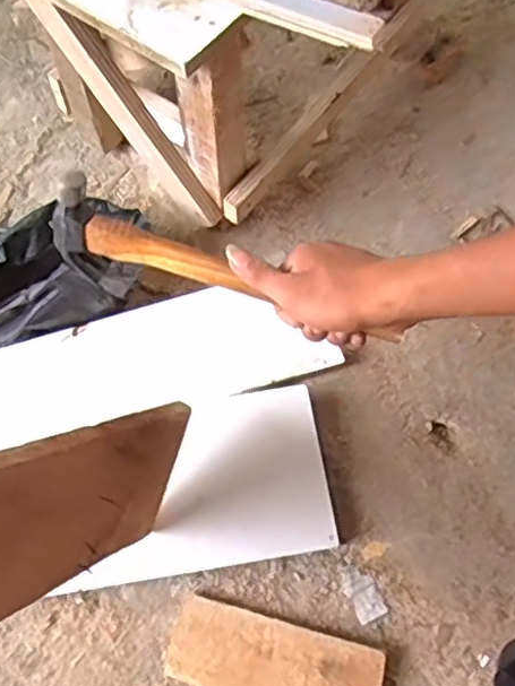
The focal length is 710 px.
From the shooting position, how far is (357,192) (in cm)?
80.6

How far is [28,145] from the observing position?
860 millimetres

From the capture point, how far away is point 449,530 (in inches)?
25.53

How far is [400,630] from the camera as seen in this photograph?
61.8cm

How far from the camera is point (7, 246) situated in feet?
2.363

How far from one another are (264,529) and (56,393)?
23.8 centimetres

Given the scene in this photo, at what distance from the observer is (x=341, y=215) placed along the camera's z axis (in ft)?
2.600

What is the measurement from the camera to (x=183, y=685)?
1.945ft

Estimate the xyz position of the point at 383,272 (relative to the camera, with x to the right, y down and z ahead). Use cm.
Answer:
(8.0, -4.5, 45.8)

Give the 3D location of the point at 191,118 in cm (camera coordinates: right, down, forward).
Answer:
(-6.0, -20.7, 64.0)

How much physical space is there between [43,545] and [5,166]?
538mm

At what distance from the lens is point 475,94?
86.6 centimetres

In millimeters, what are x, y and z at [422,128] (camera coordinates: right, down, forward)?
(196, -256, 841)

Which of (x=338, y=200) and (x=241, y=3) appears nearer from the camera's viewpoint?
(x=241, y=3)

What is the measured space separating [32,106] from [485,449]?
0.677 metres

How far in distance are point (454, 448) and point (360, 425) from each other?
0.089 m

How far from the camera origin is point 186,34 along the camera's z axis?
54.9 centimetres

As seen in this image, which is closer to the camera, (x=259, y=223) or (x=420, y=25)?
(x=259, y=223)

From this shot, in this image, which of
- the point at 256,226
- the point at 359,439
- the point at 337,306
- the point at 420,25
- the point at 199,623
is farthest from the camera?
the point at 420,25

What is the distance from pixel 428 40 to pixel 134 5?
450 millimetres

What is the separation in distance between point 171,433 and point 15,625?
0.222m

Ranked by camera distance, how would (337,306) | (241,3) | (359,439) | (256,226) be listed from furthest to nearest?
(256,226)
(359,439)
(241,3)
(337,306)

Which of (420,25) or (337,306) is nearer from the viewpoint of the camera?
(337,306)
